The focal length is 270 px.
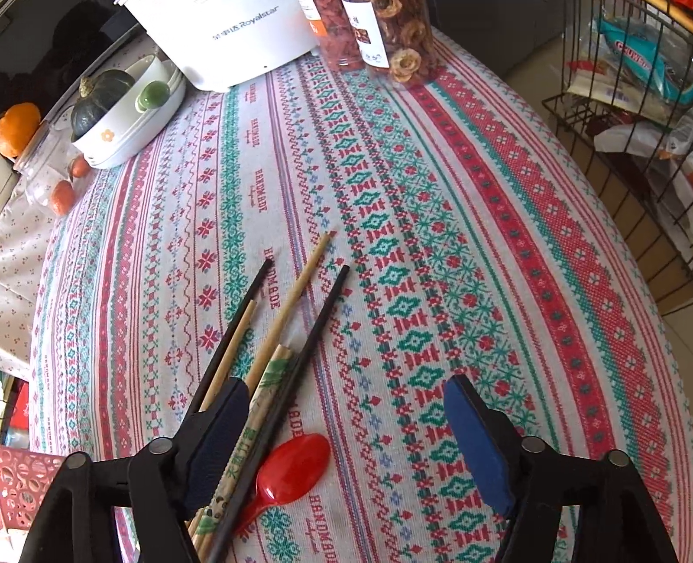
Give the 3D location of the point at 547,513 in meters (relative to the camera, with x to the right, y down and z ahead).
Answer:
(0.041, 0.046, 0.045)

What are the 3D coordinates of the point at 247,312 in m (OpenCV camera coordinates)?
(-0.057, 0.012, 0.176)

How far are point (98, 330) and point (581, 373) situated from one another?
34.5 cm

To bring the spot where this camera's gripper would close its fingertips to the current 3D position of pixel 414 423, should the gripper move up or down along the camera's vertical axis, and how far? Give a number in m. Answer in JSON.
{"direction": "down", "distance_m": 0.023}

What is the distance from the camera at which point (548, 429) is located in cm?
11.2

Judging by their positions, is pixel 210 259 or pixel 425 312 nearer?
pixel 425 312

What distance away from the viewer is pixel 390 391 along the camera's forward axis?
0.143 m

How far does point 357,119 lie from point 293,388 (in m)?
0.189

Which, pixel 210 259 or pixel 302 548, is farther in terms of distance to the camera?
pixel 210 259

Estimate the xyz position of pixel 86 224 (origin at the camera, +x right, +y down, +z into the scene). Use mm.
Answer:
(-323, -83, 292)

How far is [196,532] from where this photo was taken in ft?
0.427

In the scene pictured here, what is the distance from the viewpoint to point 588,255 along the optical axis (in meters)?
0.130

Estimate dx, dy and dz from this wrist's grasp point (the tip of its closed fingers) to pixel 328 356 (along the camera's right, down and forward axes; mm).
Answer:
(-11, -4, 28)

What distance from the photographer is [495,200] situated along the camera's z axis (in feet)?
0.527

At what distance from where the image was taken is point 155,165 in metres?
0.280

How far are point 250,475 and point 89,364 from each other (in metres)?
0.199

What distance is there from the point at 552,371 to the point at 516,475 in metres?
0.080

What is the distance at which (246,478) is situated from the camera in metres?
0.138

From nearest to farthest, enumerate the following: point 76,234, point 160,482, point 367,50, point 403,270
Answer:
point 160,482 < point 403,270 < point 367,50 < point 76,234

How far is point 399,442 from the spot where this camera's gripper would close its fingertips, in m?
0.039

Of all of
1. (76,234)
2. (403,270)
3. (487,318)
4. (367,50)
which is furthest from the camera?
(76,234)

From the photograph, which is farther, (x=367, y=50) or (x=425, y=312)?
(x=367, y=50)

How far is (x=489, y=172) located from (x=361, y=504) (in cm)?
19.1

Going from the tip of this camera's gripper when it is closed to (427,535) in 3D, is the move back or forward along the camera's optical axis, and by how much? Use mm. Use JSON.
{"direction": "back", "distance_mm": 18}

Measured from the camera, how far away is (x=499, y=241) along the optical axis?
0.499 feet

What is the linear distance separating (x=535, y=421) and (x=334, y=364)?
10.0cm

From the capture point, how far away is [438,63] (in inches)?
8.62
